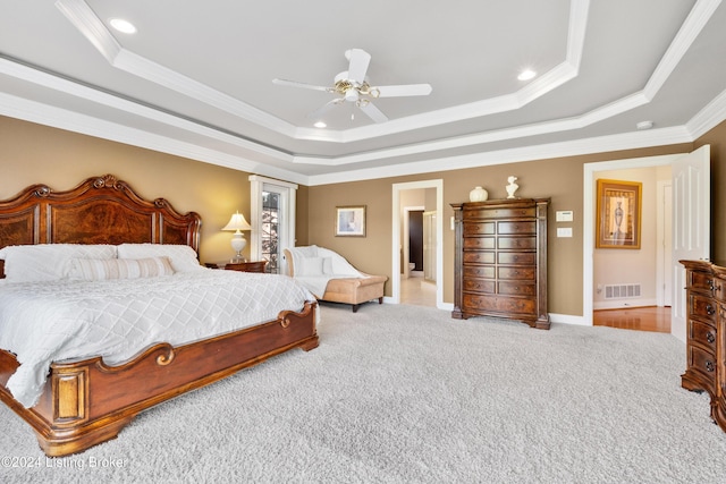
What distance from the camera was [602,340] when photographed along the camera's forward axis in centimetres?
353

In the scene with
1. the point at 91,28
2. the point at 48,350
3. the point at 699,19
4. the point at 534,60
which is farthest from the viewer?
the point at 534,60

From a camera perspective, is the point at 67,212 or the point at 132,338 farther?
the point at 67,212

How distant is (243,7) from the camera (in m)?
2.15

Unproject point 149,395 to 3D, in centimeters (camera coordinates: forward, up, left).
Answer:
(198, -92, 129)

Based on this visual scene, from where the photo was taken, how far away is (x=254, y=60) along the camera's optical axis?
2791 millimetres

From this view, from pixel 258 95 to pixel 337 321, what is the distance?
9.36 feet

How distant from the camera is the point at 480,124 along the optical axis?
12.8 feet

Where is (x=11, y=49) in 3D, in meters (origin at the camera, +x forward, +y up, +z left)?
(2.46, 1.44, 2.63)

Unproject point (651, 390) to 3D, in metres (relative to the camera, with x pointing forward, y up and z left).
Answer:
(2.36, -1.07, -2.08)

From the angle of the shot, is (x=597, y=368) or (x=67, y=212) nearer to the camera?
(x=597, y=368)

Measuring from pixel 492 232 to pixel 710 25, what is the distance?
8.88ft

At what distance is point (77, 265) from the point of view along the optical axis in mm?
2834

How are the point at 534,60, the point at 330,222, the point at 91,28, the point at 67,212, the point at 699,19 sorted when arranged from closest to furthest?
1. the point at 699,19
2. the point at 91,28
3. the point at 534,60
4. the point at 67,212
5. the point at 330,222

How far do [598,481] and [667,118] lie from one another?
12.2ft

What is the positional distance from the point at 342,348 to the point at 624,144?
13.5 ft

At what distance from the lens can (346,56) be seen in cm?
263

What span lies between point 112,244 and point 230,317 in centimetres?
217

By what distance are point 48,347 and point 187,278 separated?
142cm

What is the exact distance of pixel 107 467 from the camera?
1559mm

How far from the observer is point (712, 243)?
3.34m

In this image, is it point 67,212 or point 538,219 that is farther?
point 538,219

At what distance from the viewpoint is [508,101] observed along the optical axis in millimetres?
3451
